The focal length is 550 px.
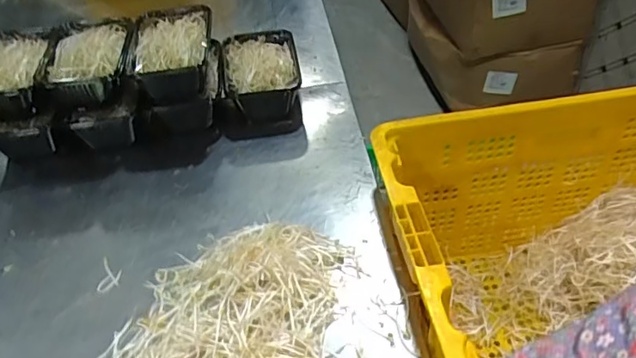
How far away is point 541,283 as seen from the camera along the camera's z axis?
87.3 cm

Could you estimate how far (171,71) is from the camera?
0.788 metres

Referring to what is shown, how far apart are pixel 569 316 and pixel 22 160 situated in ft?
2.853

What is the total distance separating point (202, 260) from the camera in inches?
26.83

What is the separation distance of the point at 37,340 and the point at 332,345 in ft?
1.120

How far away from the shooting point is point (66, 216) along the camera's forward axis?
75.7 centimetres

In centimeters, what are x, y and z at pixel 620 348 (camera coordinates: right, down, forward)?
(20.8, 11.7, 37.9)

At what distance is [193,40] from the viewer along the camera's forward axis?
32.33 inches

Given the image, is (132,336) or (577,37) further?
(577,37)

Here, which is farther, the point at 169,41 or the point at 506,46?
the point at 506,46

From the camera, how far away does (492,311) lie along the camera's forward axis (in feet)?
2.862

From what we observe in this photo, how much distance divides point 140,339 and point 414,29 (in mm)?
1753

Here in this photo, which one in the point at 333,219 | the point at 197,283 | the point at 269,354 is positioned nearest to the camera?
the point at 269,354

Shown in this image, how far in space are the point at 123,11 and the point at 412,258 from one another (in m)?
1.080

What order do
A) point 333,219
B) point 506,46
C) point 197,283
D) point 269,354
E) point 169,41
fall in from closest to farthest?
point 269,354, point 197,283, point 333,219, point 169,41, point 506,46

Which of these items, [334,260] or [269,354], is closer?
[269,354]

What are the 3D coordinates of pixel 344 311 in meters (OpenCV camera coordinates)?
(0.030, 0.153, 0.631)

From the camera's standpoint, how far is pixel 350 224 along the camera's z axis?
2.367 feet

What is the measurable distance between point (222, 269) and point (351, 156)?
276 mm

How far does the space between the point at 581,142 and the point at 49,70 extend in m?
0.782

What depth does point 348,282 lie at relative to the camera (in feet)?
2.160

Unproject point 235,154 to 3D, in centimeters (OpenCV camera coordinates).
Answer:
(-12.6, -3.7, 83.5)

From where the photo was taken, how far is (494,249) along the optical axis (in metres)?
0.950
